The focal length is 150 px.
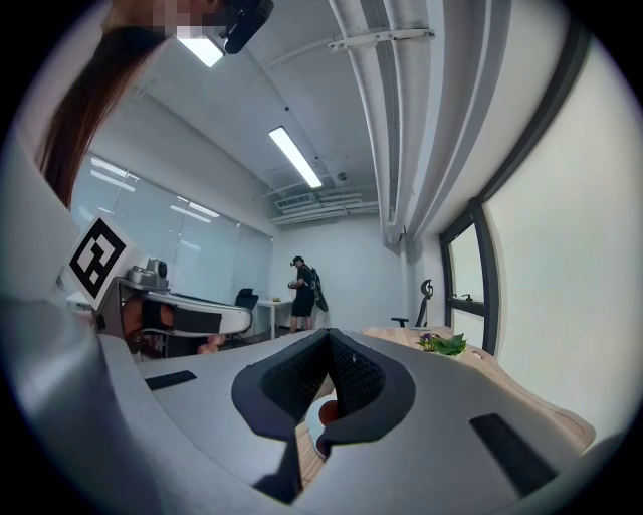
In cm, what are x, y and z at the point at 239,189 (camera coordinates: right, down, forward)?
(-188.5, -140.0, 279.9)

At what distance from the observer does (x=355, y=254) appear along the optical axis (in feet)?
10.777

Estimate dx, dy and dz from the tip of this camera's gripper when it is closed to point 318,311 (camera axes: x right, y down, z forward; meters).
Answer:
(-0.211, 1.202, 3.200)

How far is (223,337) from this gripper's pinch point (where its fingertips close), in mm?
102

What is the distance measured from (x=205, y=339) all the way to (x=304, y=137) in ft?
9.285

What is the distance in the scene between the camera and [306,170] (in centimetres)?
214.7

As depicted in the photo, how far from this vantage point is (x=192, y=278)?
6.332ft

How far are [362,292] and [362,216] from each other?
1.697 meters

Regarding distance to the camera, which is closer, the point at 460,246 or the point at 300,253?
the point at 460,246

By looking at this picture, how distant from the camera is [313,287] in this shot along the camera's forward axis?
10.189ft

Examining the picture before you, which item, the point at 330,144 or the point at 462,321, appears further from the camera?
the point at 330,144

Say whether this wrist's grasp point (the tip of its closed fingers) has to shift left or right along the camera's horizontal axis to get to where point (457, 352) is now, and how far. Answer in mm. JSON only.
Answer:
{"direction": "right", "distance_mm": 522}

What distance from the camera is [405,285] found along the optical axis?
2440 mm

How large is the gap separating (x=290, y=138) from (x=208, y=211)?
1.932 meters

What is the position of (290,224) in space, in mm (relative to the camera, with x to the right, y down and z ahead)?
(-1042, -853, 4070)

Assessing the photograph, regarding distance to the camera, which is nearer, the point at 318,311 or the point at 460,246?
the point at 460,246

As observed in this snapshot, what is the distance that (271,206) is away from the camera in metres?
3.816

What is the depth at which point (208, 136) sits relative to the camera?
181.6cm

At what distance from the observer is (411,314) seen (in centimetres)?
227.5

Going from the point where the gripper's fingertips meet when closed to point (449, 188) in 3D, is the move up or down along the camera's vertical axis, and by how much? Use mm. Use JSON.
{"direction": "up", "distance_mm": 561}

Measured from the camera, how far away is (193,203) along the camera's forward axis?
197.1cm

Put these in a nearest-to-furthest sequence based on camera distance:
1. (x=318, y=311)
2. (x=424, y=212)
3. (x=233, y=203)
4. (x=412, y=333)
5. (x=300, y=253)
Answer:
1. (x=412, y=333)
2. (x=424, y=212)
3. (x=233, y=203)
4. (x=318, y=311)
5. (x=300, y=253)

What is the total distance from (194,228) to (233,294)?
141.1 cm

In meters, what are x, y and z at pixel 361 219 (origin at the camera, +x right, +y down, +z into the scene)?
(0.749, -0.829, 3.406)

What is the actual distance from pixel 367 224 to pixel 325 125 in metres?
2.147

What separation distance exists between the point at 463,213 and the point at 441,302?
1.120m

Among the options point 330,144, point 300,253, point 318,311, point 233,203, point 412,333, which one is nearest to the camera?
point 412,333
